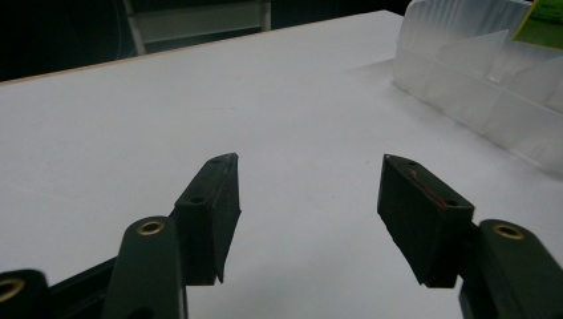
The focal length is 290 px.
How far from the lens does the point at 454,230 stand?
0.068 m

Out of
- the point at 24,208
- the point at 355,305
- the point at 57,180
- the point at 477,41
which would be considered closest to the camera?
the point at 355,305

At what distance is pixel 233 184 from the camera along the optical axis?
0.306 ft

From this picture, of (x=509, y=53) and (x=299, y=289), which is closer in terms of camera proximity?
(x=299, y=289)

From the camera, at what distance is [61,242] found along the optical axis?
0.192m

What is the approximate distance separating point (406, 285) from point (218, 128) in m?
0.211

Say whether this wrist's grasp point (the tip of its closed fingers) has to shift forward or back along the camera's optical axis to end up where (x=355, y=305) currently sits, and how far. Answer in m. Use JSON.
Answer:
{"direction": "forward", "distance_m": 0.054}

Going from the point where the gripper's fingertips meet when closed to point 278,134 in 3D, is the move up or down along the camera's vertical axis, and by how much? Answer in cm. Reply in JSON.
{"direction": "up", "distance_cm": 3.2}

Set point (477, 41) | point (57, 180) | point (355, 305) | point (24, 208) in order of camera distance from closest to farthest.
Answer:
point (355, 305) < point (24, 208) < point (57, 180) < point (477, 41)

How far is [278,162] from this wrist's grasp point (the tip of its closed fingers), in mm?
142

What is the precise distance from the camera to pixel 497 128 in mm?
273

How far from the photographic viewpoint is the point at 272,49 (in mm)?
437

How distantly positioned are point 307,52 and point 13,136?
0.363m

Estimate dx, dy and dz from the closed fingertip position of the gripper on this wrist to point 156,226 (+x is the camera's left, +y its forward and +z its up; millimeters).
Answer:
(40, -44, -9)

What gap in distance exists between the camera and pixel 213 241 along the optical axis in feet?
0.240

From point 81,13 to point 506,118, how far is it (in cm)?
175.4

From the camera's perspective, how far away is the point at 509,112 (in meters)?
0.257

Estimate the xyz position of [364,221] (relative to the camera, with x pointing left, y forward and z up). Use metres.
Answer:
(-0.061, 0.212, -0.045)

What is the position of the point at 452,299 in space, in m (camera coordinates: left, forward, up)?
(-0.102, 0.172, -0.084)

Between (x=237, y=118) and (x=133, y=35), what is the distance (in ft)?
4.651

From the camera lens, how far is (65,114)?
0.299 meters

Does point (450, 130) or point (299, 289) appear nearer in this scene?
point (299, 289)

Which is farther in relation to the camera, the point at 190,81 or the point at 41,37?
the point at 41,37

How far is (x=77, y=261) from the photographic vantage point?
18.2cm

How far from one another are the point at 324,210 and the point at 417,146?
0.125 m

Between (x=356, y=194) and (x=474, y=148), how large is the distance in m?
0.141

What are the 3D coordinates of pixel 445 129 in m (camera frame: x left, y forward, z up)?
(-0.171, 0.299, 0.032)
